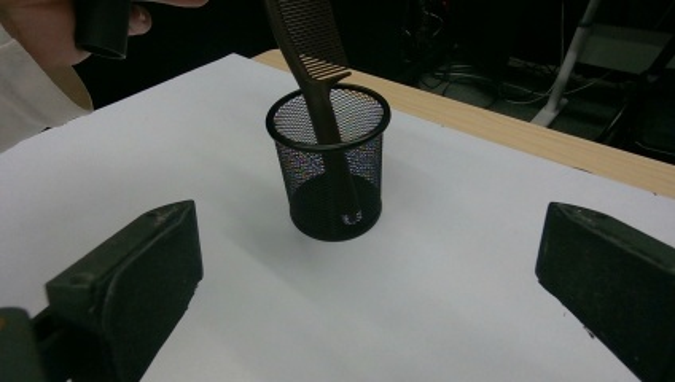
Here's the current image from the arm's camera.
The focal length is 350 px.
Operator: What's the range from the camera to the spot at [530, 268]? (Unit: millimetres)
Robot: The spot at [530, 268] sits about 257 millimetres away.
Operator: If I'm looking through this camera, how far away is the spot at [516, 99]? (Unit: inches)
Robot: Looks like 64 inches.
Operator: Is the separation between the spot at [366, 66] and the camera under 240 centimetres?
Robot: yes
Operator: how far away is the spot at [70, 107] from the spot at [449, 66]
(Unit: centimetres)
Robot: Around 198 centimetres, point to point.
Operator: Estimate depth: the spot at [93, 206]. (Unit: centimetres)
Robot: Roughly 34 centimetres from the viewpoint.
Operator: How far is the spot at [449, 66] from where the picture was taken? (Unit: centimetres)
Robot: Looks like 190 centimetres.
